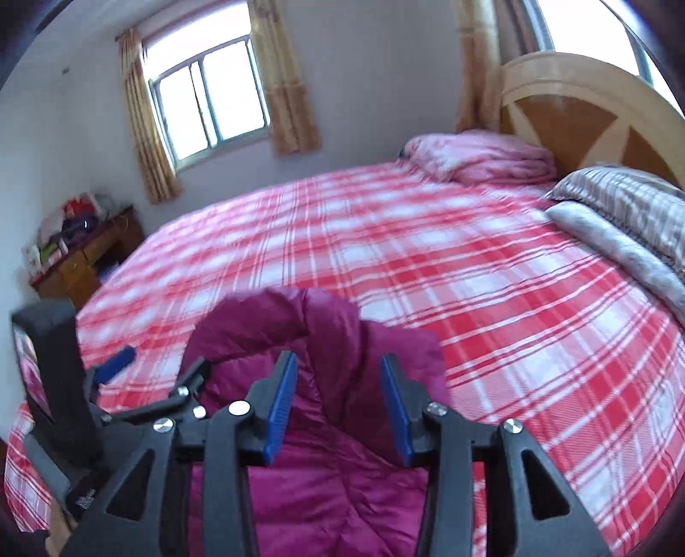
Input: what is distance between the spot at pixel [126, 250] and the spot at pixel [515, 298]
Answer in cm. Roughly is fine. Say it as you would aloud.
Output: two hundred seventy-six centimetres
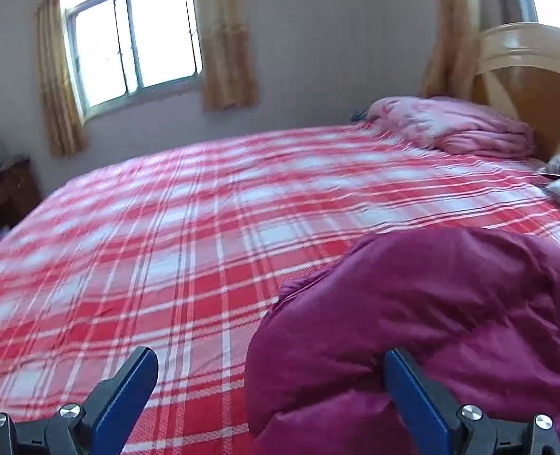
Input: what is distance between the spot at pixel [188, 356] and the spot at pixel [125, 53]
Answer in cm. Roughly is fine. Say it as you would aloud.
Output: two hundred twenty-five centimetres
